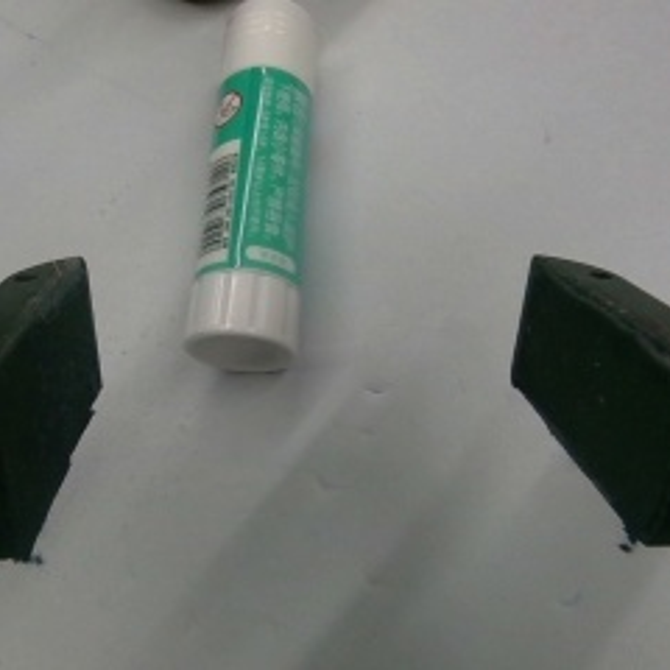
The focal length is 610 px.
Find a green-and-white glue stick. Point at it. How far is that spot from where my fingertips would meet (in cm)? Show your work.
Where the fingertips would meet: pixel (304, 309), depth ≈ 10.8 cm
Green-and-white glue stick: pixel (255, 194), depth ≈ 13.6 cm
Ahead = object depth - fingertip depth = 13.6 - 10.8 = 2.8 cm
Right of the fingertips ≈ -1.0 cm
Down from the fingertips ≈ -2.7 cm
Distance = √(ahead² + right² + down²) = √(2.8² + (-1.0)² + (-2.7)²) = 4.0 cm
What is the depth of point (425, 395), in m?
0.14
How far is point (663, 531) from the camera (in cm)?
7.9
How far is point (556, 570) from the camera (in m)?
0.12
